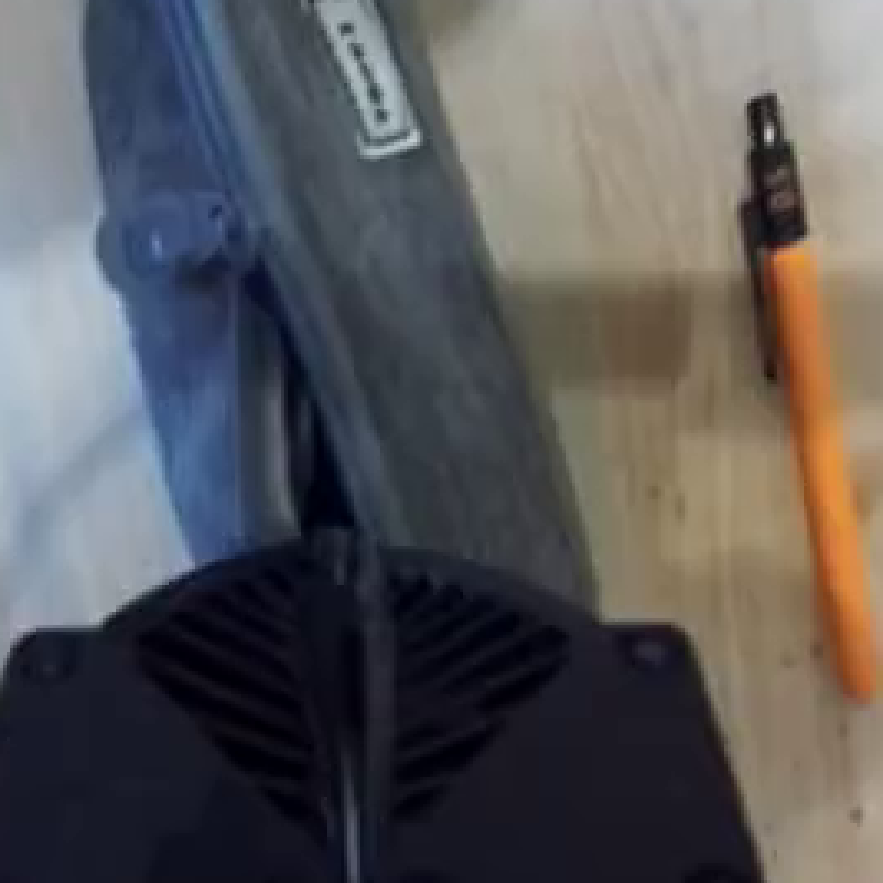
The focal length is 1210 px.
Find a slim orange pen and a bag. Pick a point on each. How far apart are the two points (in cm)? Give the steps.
Slim orange pen: at (815, 421), depth: about 28.9 cm
Bag: at (335, 289), depth: about 21.1 cm
Difference across the image: about 11.6 cm
Depth difference = 28.9 - 21.1 = 7.8 cm
Total distance = sqrt(difference across the image^2 + depth difference^2) = sqrt(11.6^2 + 7.8^2) = 14.0 cm
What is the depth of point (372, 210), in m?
0.229
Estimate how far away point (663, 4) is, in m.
0.283
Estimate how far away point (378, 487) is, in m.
0.217
